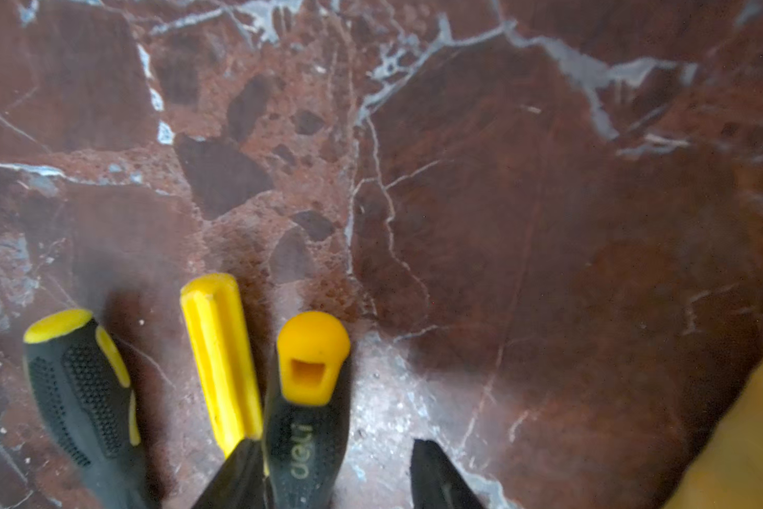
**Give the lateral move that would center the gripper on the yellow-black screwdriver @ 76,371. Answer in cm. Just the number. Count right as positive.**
-7.9

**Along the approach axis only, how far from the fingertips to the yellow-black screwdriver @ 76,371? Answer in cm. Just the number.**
1.7

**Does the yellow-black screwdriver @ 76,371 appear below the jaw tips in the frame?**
no

